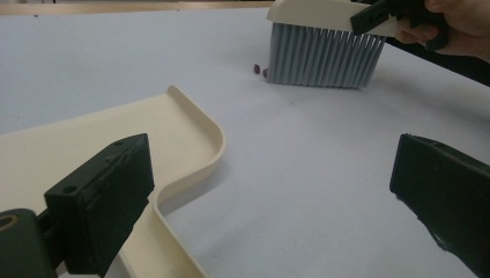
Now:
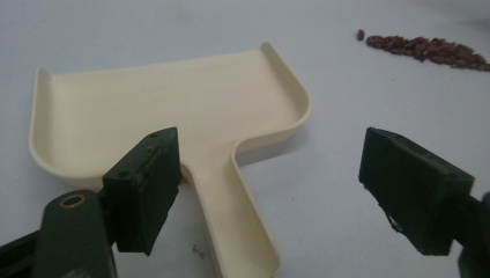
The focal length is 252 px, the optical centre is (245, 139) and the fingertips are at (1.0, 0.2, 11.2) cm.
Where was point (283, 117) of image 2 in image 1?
[202, 154]
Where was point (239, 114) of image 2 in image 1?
[156, 160]
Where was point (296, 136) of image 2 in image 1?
[217, 170]
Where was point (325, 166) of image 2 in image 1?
[250, 193]
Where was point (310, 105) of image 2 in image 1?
[224, 139]
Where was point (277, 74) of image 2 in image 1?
[188, 114]
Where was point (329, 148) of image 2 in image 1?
[251, 175]
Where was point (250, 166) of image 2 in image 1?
[175, 212]
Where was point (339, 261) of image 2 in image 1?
out of view
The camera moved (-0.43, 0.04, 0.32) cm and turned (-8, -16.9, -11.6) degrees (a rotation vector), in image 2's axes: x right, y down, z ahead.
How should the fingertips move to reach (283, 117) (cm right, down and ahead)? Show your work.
Match in image 1: (202, 154)
Lens distortion: small
Without the rotation = (202, 154) rotated by (8, 16.9, 11.6) degrees = (278, 117)
Disparity in x = 278 - 283 = -5 px, too small to triangulate
Depth by eye ≈ 19.3 cm
Right of the camera = (x - centre x) · depth / focal length = (283 - 245) · 19.3 / 252 = 2.9 cm
Down from the camera = (y - centre y) · depth / focal length = (117 - 139) · 19.3 / 252 = -1.7 cm
From the fingertips = (right, down, depth) - fingertips = (2.9, -1.7, 19.3) - (1.0, 0.2, 11.2) = (1.9, -1.9, 8.1) cm
Between the fingers? no
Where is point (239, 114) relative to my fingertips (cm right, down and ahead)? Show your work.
Match in image 1: (156, 160)
Lens distortion: small
Without the rotation = (156, 160) rotated by (8, 16.9, 11.6) degrees = (235, 115)
Disparity in x = 235 - 239 = -4 px, too small to triangulate
Depth by eye ≈ 18.7 cm
Right of the camera = (x - centre x) · depth / focal length = (239 - 245) · 18.7 / 252 = -0.4 cm
Down from the camera = (y - centre y) · depth / focal length = (114 - 139) · 18.7 / 252 = -1.9 cm
From the fingertips = (right, down, depth) - fingertips = (-0.4, -1.9, 18.7) - (1.0, 0.2, 11.2) = (-1.4, -2.1, 7.5) cm
Between the fingers? no
